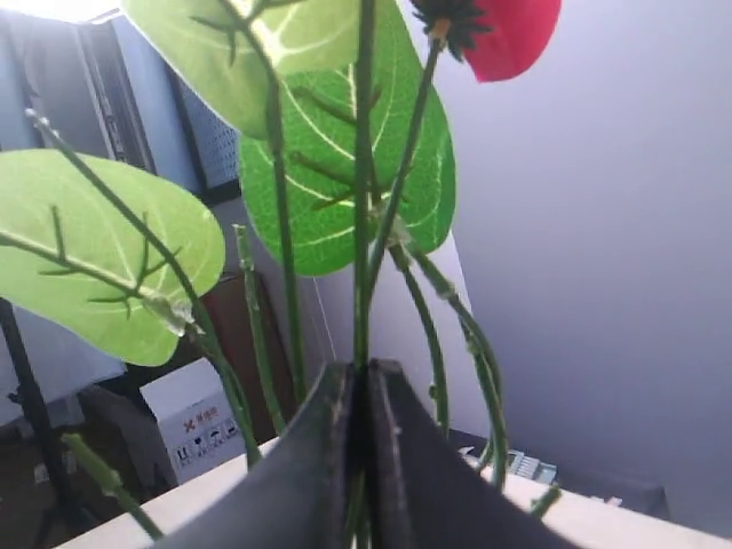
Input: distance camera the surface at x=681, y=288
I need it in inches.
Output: Maybe 25.5 inches.
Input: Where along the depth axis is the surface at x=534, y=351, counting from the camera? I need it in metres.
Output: 0.841 metres or so.
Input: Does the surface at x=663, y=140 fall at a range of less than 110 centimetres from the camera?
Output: Yes.
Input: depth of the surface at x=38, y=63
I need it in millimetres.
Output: I'd say 1375 millimetres.
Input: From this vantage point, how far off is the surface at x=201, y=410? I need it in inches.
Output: Its depth is about 64.1 inches.
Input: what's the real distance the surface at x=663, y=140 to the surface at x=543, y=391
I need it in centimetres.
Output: Somewhere around 41.7 centimetres.
